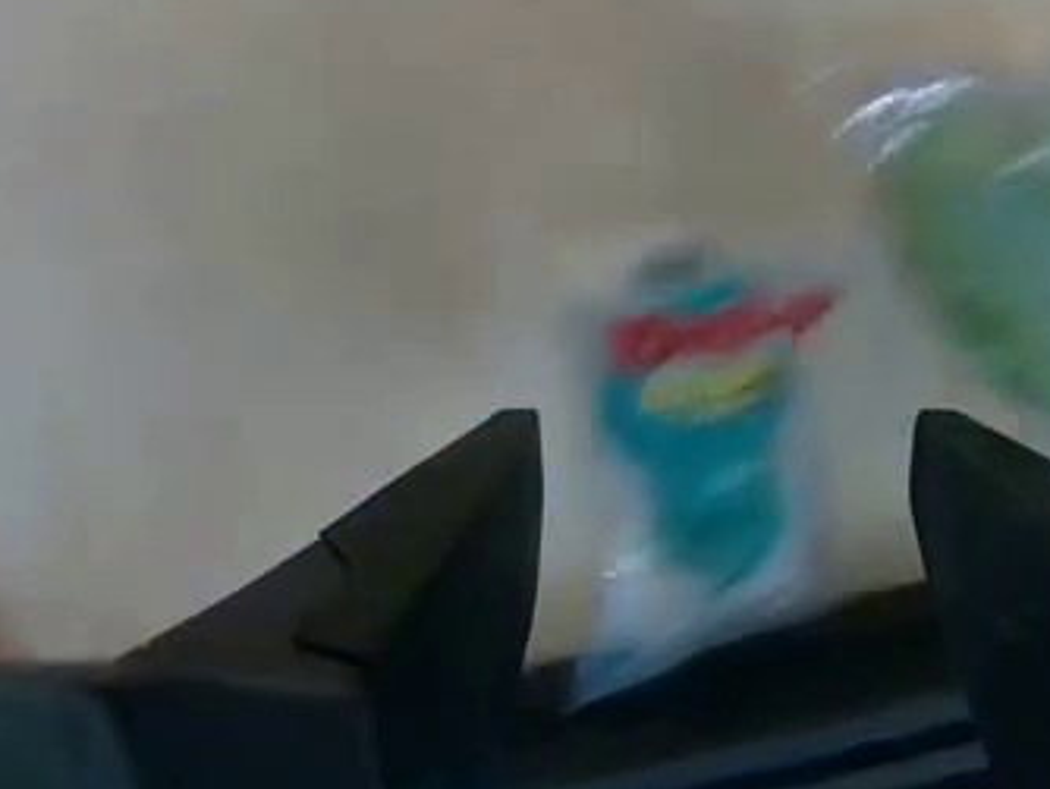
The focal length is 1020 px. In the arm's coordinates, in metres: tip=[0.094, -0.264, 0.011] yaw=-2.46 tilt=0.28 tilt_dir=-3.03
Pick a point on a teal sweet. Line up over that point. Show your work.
Teal sweet: pixel (705, 419)
Going straight down, the gripper lands at: (677, 336)
Gap right in the image: about 0.004 m
Gap up in the image: about -0.015 m
Image right, in the arm's axes = (cos(yaw), sin(yaw)) = (cos(-2.46), sin(-2.46)) = (-0.777, -0.630)
Image up, in the arm's axes = (-sin(yaw), cos(yaw)) = (0.630, -0.777)
Move = gap right * image right + gap up * image up = 0.004 * (-0.777, -0.630) + (-0.015) * (0.630, -0.777) = (-0.013, 0.009) m
New position = tip + move = (0.094, -0.264) + (-0.013, 0.009) = (0.081, -0.255) m
Distance to move = sqrt((-0.013)^2 + 0.009^2) = 0.016 m
Lined up to begin with (within 0.02 m)? 0.016 < 0.02, so yes
